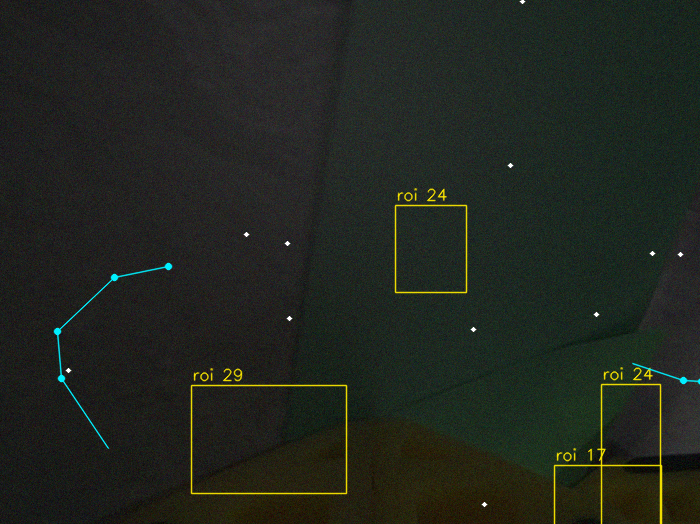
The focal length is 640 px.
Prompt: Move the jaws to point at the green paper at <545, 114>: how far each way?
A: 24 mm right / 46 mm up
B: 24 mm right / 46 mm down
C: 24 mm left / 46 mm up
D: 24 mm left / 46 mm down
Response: A

